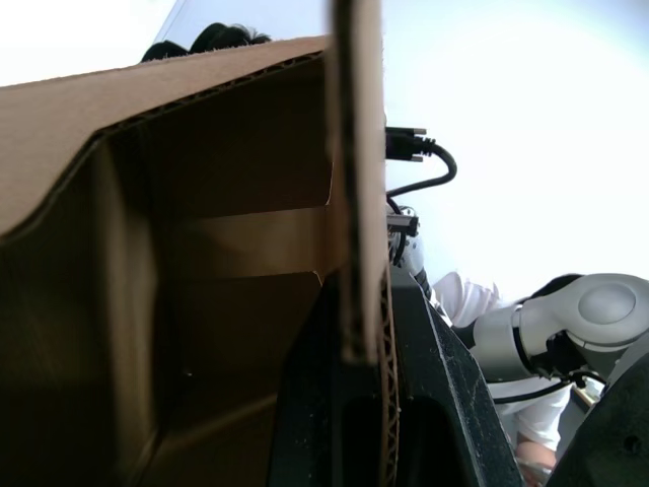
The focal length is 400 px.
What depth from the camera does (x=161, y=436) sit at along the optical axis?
0.401ft

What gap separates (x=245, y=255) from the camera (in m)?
0.150

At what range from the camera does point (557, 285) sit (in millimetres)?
354

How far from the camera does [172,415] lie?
12.9 centimetres

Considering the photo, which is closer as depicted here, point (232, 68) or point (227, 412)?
point (232, 68)

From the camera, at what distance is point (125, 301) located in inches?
4.46

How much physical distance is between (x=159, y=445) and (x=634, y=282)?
33.2 centimetres

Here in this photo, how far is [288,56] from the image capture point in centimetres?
6.1

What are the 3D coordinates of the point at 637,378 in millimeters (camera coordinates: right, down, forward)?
(200, 87, 247)

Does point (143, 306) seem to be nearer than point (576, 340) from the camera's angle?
Yes

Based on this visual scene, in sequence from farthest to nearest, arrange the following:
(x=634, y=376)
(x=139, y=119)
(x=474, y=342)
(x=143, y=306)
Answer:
(x=474, y=342), (x=634, y=376), (x=143, y=306), (x=139, y=119)

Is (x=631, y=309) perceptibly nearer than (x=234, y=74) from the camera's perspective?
No

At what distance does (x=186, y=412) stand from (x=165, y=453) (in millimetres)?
14

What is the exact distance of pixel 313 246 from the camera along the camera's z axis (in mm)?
151

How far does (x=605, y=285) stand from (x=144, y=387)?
1.081 feet

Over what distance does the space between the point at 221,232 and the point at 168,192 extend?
0.025 metres

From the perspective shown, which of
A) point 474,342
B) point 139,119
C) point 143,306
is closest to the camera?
point 139,119

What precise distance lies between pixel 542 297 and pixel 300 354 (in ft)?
1.124

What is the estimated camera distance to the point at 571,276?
1.151ft

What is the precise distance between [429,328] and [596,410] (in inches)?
10.86

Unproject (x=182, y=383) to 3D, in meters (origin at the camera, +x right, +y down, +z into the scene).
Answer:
(-0.051, 0.050, 0.139)

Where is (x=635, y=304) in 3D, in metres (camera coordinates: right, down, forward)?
(0.226, 0.045, 0.281)

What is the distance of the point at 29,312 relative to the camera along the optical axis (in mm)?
96
